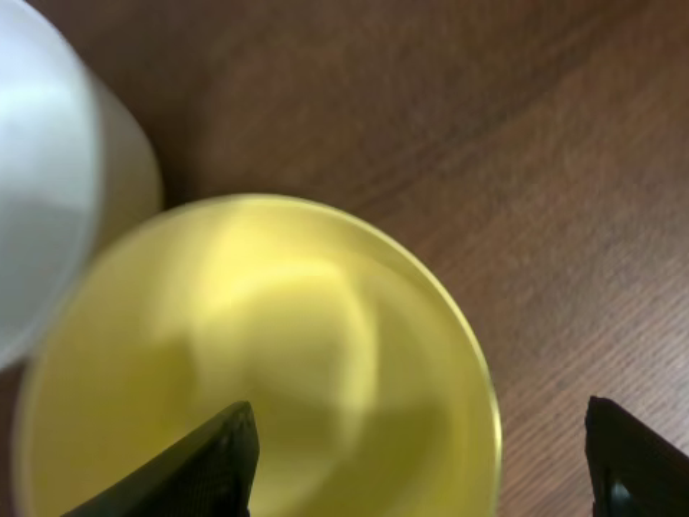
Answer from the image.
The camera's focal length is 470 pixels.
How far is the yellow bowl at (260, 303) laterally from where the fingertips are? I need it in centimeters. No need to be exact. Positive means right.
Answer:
-5
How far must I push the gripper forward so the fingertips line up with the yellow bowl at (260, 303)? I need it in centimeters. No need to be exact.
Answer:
7
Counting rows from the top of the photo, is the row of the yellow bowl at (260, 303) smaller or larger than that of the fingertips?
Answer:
smaller
